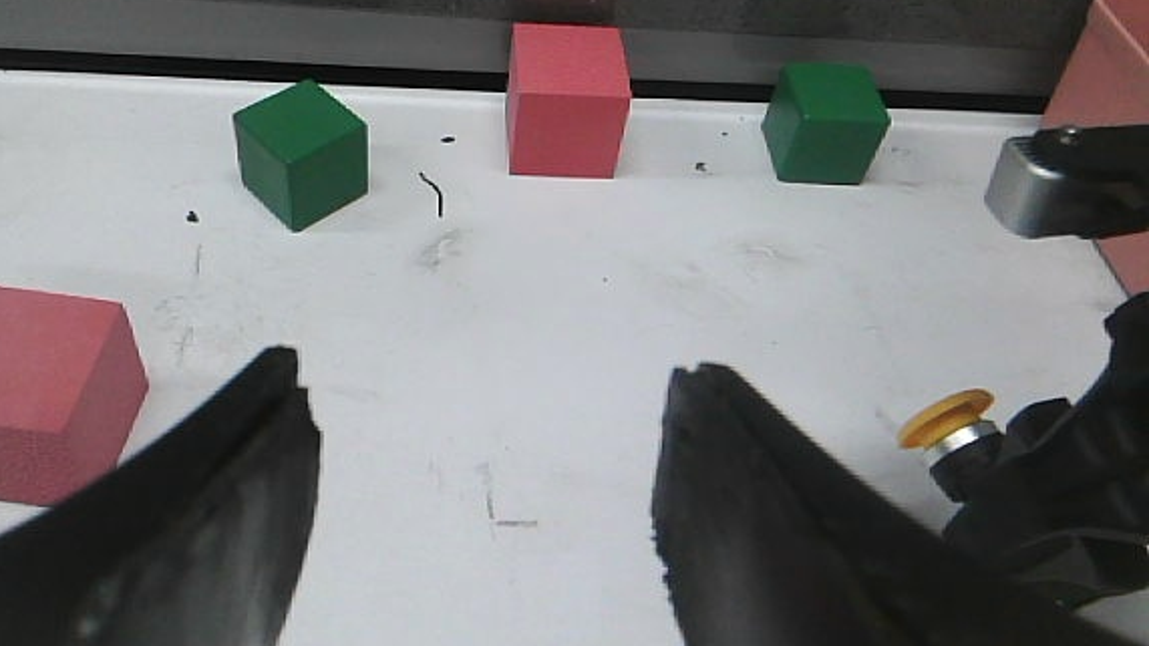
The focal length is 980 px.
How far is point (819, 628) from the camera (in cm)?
7.8
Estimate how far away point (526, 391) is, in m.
0.447
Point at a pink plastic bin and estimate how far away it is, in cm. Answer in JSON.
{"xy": [1101, 91], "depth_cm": 53.1}
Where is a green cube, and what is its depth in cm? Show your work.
Location: (300, 141)
Edges: (275, 95), (333, 212)
Size in pixels = √((333 − 275)² + (212 − 95)²) = 131 px
Physical size ≈ 6.6 cm
Distance = focal length × physical size / size in pixels = 980 × 6.6 / 131 = 49.4 cm
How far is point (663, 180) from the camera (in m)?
0.554
